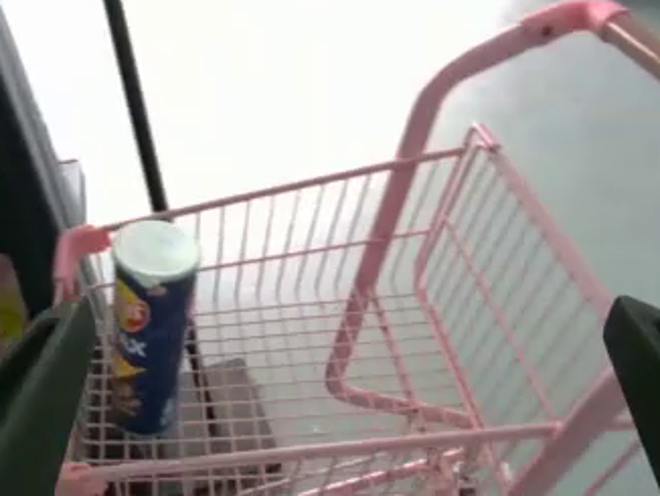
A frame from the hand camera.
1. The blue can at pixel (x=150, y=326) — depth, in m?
~0.532 m
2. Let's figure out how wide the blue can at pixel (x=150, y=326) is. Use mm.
~55 mm
